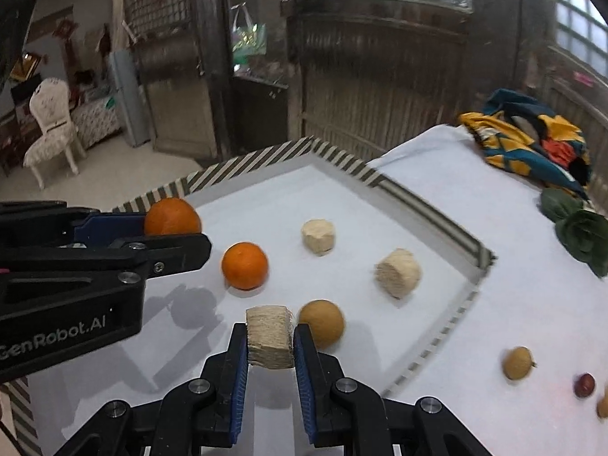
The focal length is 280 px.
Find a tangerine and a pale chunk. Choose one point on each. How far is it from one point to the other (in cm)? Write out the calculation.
Tangerine: at (245, 263), depth ≈ 17.7 cm
Pale chunk: at (269, 324), depth ≈ 11.3 cm
Offset in the image plane ≈ 2.9 cm
Depth offset = 17.7 - 11.3 = 6.4 cm
Total distance = √(offset in the image plane² + depth offset²) = √(2.9² + 6.4²) = 7.0 cm
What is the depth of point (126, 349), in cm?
16.2
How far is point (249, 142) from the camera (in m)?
1.722
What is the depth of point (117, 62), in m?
1.627
